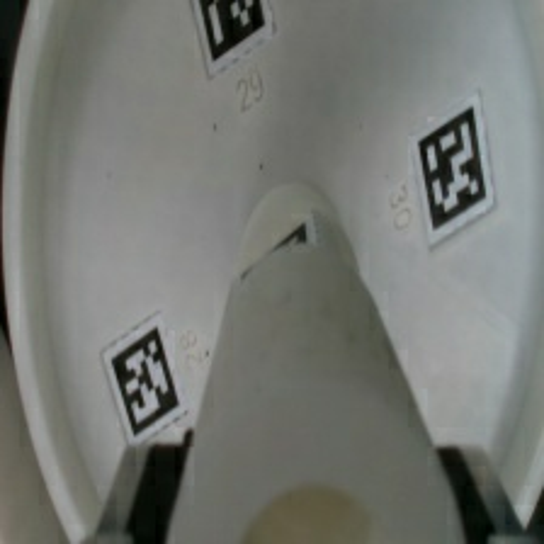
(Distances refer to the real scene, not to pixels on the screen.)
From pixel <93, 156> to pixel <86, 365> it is 0.047 m.
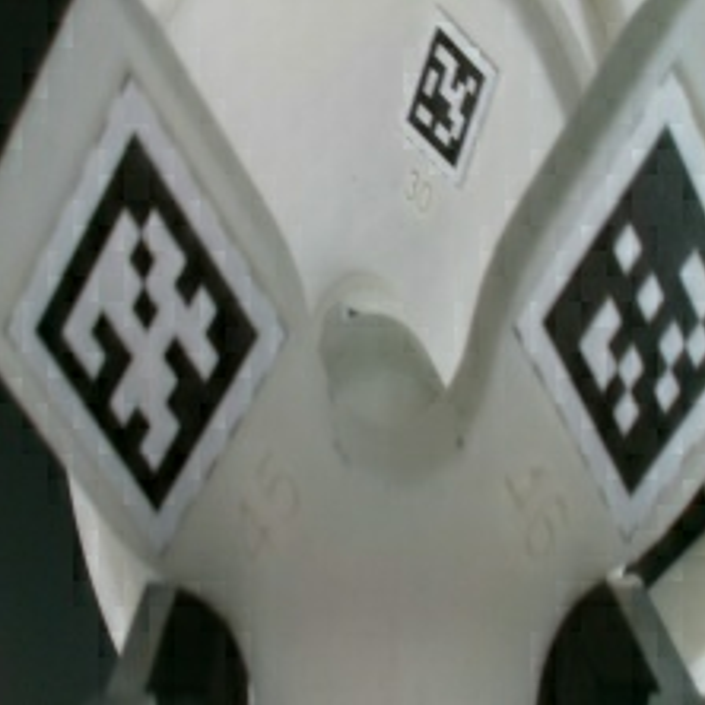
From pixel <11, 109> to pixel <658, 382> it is 0.197 m.
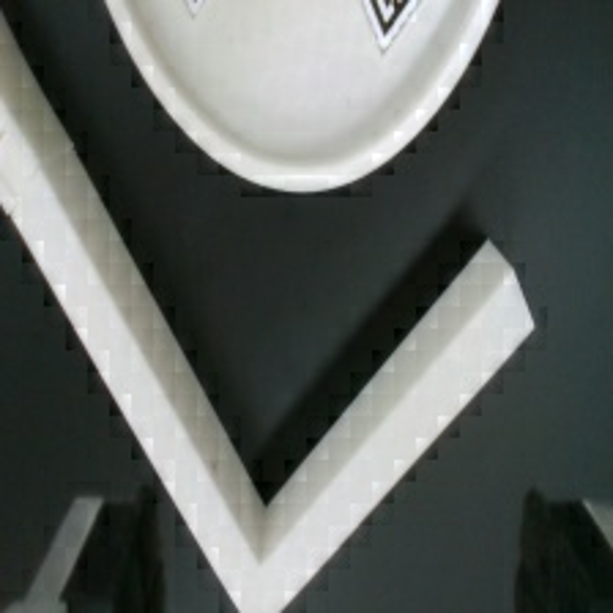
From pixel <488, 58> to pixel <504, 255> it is 0.058 m.
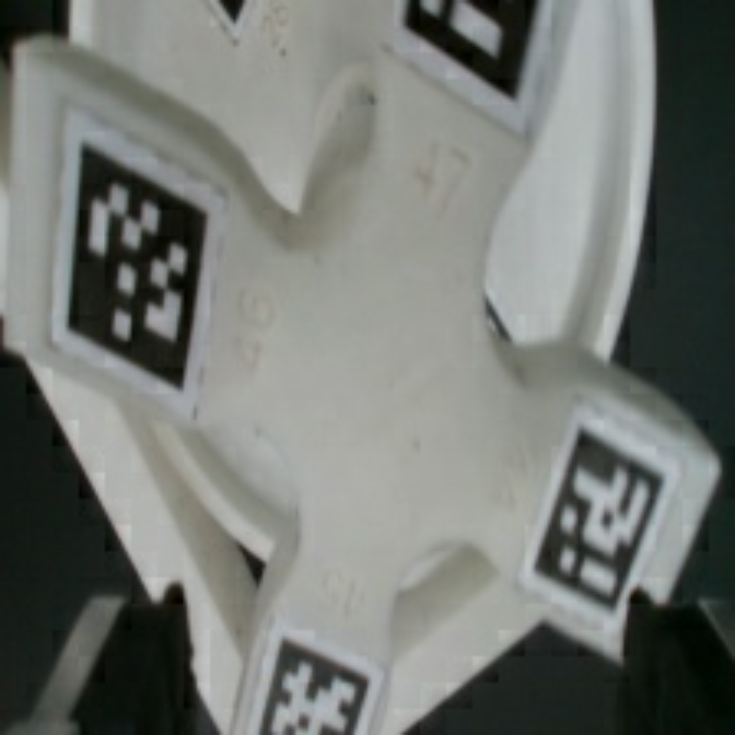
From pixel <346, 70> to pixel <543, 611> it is 0.125 m.
